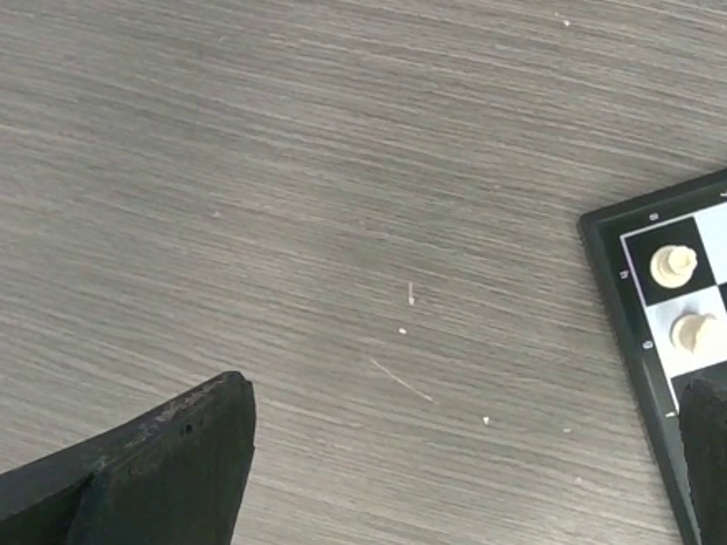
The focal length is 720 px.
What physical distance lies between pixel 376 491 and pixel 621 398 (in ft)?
0.391

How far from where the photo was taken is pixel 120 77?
14.73 inches

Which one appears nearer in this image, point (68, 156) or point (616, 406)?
point (616, 406)

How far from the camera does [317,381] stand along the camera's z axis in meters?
0.338

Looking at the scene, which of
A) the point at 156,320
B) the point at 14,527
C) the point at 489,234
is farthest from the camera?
the point at 156,320

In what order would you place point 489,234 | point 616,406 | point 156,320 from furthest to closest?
1. point 156,320
2. point 489,234
3. point 616,406

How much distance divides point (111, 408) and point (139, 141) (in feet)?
0.422

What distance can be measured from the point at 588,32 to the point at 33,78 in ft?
0.889

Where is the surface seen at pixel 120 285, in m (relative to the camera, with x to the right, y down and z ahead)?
(-0.114, 0.007, 0.364)

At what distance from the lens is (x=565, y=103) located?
12.71 inches

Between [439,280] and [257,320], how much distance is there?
8.8 centimetres

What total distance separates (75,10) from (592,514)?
0.346 meters

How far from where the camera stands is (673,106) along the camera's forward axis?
12.26 inches

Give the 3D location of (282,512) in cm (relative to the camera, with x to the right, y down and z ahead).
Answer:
(-3.6, 11.1, 33.6)

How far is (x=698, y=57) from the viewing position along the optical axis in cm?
31.1

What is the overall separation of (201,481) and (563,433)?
221 mm

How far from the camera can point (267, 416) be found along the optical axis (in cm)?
34.1

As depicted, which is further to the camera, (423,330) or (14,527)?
(423,330)

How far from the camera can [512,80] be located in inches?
12.98

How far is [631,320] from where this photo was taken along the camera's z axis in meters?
0.292

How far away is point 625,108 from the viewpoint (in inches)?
12.46

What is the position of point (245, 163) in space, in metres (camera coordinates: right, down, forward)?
(-0.054, -0.051, 0.355)

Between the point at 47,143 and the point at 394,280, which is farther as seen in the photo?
the point at 47,143
